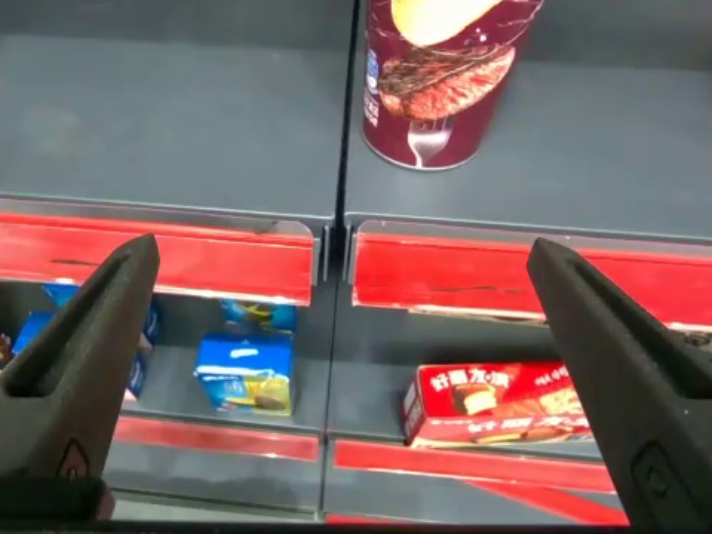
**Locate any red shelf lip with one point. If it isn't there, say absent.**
[63, 244]

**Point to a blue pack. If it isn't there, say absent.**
[244, 370]

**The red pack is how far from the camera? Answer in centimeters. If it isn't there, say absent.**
roughly 48.5 cm

